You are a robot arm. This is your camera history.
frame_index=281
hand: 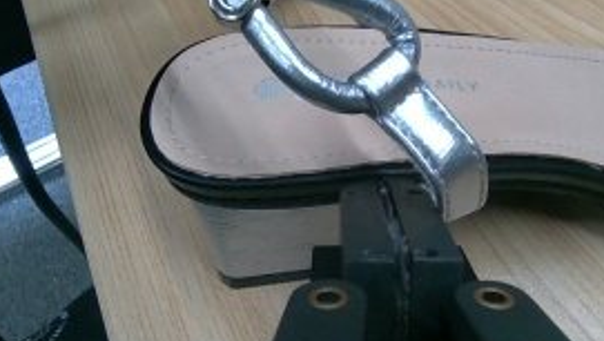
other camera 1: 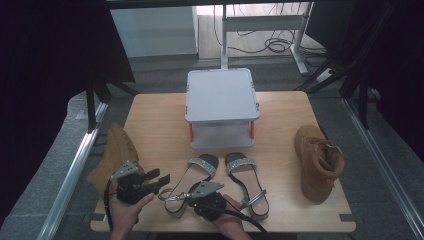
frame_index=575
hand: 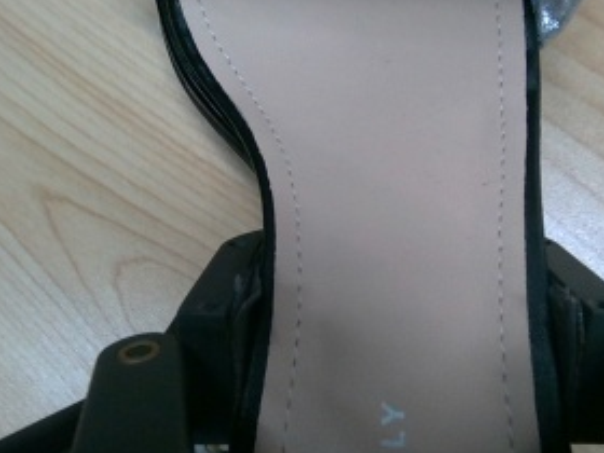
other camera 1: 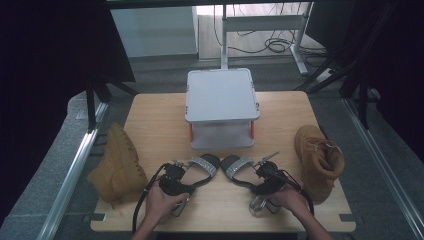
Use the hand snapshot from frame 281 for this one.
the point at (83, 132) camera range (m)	0.198
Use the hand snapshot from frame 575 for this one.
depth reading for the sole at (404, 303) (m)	0.073
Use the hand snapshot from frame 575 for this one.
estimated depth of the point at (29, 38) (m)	0.138
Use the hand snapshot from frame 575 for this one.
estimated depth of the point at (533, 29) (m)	0.082
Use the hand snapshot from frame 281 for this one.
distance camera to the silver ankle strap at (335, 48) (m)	0.111
